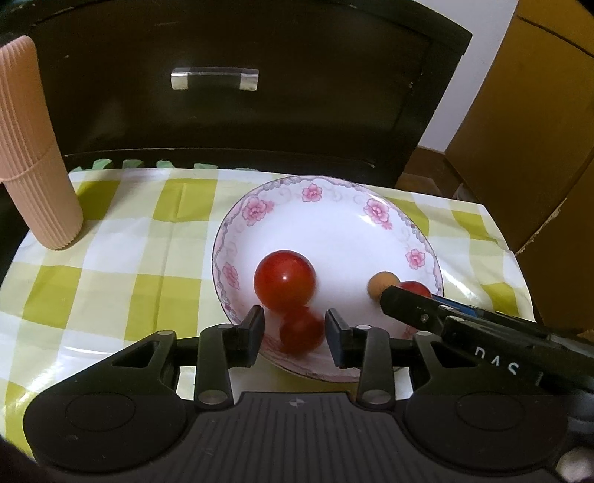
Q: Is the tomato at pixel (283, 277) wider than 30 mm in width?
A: Yes
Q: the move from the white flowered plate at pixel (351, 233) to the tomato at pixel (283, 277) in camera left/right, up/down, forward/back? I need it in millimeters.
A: 60 mm left, 33 mm down and 79 mm back
